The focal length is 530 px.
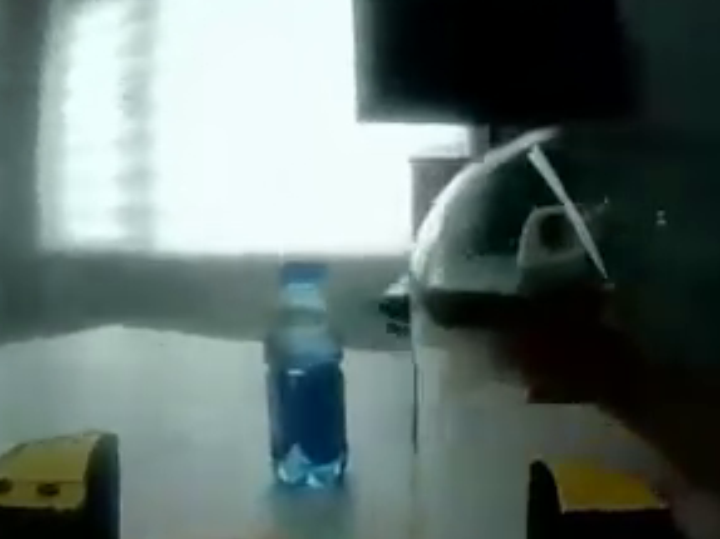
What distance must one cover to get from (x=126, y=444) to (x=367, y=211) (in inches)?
41.42

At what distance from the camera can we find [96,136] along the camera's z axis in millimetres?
1826

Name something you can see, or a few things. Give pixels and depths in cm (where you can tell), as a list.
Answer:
- clear glass dome cover [575, 307]
- dark monitor [487, 38]: 99.6 cm
- blue Mizone bottle [307, 384]: 44.9 cm

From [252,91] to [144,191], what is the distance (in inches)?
21.47

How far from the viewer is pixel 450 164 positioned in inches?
45.44

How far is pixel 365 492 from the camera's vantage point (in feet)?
1.510

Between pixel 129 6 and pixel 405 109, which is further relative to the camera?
pixel 129 6

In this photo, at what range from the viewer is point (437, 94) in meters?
0.998

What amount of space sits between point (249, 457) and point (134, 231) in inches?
57.78

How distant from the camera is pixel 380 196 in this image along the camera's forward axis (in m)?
1.476

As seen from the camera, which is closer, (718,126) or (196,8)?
(718,126)

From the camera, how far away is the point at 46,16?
1.921 metres

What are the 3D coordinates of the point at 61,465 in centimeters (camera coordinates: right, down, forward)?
(-5.8, 4.0, 8.8)

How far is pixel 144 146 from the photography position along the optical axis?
5.726 ft

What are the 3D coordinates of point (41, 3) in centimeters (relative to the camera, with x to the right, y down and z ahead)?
(-149.9, -122.8, 193.6)

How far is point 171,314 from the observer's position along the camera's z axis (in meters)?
1.767

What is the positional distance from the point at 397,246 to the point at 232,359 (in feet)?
2.155

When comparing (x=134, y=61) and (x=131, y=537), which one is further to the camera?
(x=134, y=61)
